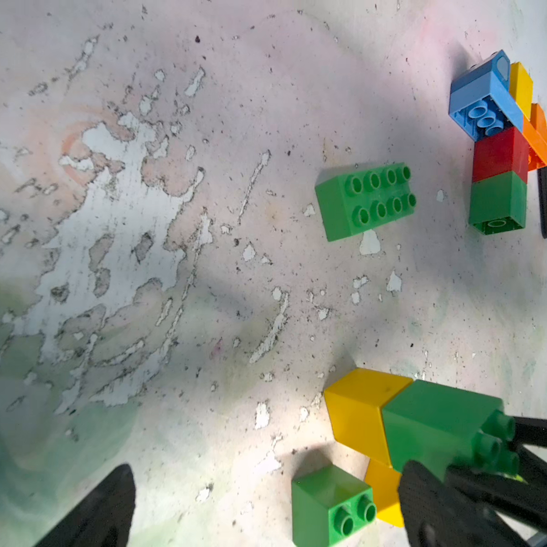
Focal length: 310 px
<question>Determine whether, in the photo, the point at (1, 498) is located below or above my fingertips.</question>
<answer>The point at (1, 498) appears below the fingertips in the photo.</answer>
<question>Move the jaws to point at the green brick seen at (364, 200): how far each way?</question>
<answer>Depth aside, aligning with the green brick seen at (364, 200) needs a move of 2.2 in right and 2.1 in up.</answer>
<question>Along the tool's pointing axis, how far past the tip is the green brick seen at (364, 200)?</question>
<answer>The gripper's remaining advance to be level with the green brick seen at (364, 200) is 4.5 in.</answer>
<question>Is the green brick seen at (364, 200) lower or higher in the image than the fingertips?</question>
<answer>The green brick seen at (364, 200) is higher in the image.</answer>
